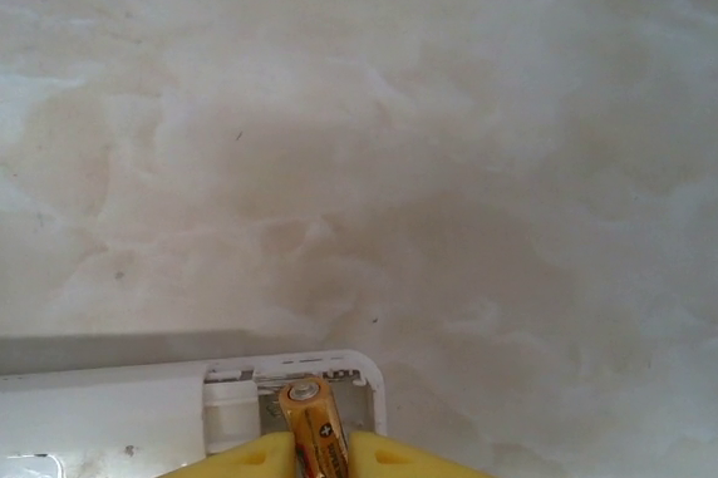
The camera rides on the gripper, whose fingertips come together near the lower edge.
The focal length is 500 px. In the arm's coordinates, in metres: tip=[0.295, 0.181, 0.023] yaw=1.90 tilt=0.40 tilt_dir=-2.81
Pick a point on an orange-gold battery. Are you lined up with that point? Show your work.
Orange-gold battery: pixel (306, 399)
Where the gripper would land: (322, 456)
Offset right in the image ≈ -0.003 m
Offset up in the image ≈ 0.012 m
Image right, in the arm's axes = (cos(yaw), sin(yaw)) = (cos(1.90), sin(1.90)) = (-0.323, 0.946)
Image up, in the arm's axes = (-sin(yaw), cos(yaw)) = (-0.946, -0.323)
Move = offset right · image right + offset up · image up = -0.003 · (-0.323, 0.946) + 0.012 · (-0.946, -0.323) = (-0.010, -0.007) m
Goal = tip + move = (0.295, 0.181) + (-0.010, -0.007) = (0.285, 0.174) m
Length of the move = √((-0.010)² + (-0.007)²) = 0.012 m
Lined up (within 0.02 m)? 0.012 < 0.02, so yes
